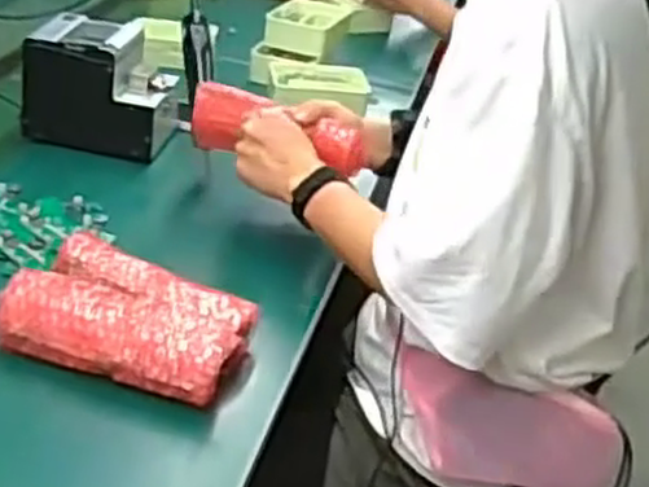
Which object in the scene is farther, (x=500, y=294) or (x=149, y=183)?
(x=149, y=183)

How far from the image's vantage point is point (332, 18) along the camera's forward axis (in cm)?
163.2

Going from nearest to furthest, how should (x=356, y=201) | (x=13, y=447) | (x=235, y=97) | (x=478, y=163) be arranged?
1. (x=13, y=447)
2. (x=478, y=163)
3. (x=356, y=201)
4. (x=235, y=97)

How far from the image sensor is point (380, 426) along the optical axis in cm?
107.8

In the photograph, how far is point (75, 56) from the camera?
118.1 centimetres

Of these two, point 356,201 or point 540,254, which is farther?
point 356,201

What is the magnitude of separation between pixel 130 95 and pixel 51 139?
130 mm

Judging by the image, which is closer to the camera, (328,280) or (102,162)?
(328,280)

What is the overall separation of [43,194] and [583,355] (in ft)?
1.994

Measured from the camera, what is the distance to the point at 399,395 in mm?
1056

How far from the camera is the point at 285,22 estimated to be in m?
1.576

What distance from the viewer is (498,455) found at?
1003mm

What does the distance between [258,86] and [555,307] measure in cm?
71.2

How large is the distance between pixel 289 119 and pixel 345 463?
1.201ft

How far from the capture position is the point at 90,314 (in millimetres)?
840

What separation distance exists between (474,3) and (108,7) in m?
1.290

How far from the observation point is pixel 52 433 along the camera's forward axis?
0.784m

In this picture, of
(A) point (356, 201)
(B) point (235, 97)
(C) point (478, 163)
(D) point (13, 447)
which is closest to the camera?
(D) point (13, 447)

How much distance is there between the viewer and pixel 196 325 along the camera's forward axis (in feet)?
2.781

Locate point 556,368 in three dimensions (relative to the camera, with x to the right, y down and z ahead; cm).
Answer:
(20.9, 11.4, 96.8)

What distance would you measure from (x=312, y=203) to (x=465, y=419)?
0.253 metres

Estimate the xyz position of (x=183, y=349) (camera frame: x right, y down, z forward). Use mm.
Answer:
(-121, 91, 834)

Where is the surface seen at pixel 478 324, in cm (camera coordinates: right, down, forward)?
(12.8, 6.8, 87.8)
